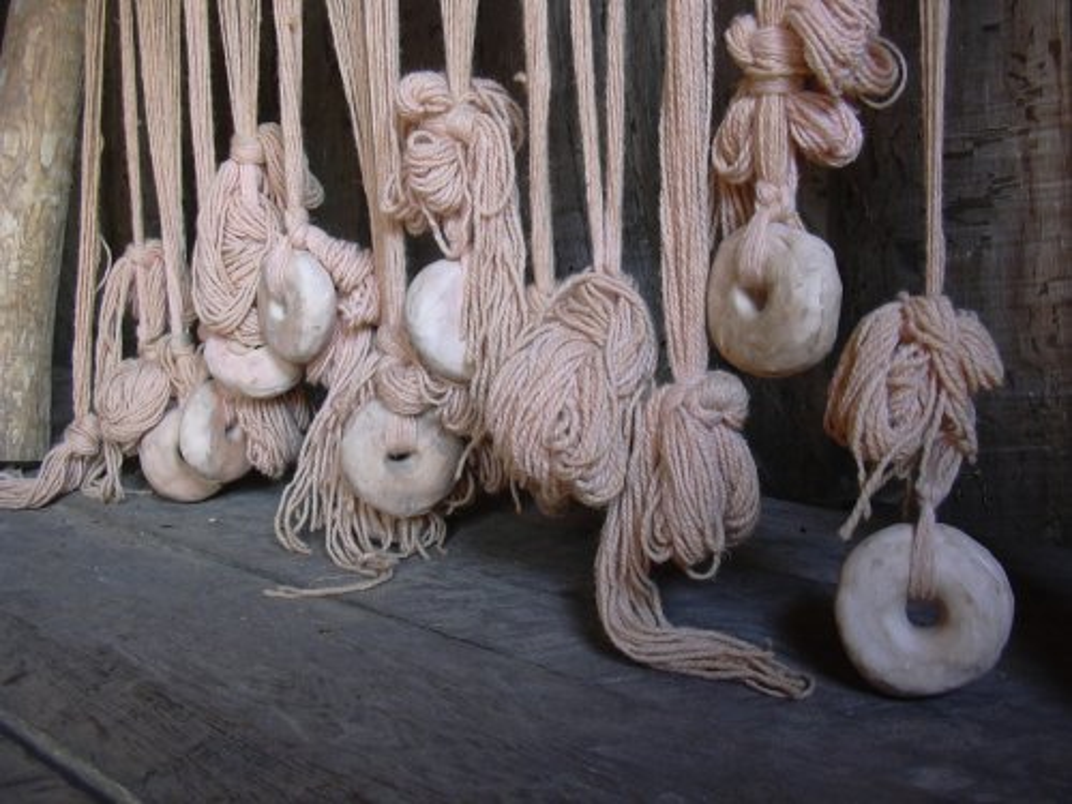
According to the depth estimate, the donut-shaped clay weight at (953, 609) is 39.2 inches from the camera.
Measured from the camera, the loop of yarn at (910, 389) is 39.6 inches away.
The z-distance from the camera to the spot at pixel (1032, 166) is 48.6 inches.
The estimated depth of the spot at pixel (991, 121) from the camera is 49.2 inches.
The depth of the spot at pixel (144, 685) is 43.5 inches.
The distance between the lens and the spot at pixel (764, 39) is 41.4 inches.
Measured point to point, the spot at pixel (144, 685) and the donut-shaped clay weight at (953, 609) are 19.4 inches apart.
